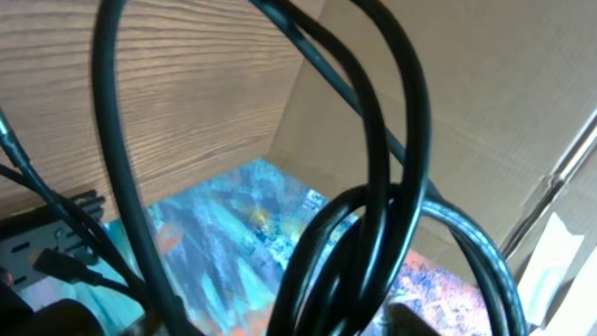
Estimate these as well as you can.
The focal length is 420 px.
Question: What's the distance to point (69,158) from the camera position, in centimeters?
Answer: 38.9 cm or so.

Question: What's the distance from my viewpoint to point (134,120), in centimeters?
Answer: Maybe 44.0 cm.

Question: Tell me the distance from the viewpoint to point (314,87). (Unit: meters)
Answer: About 0.743 m from the camera.

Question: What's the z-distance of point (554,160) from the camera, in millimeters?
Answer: Approximately 607 mm.

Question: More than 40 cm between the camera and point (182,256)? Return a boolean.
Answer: true

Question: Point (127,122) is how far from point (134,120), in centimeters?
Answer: approx 1.0 cm

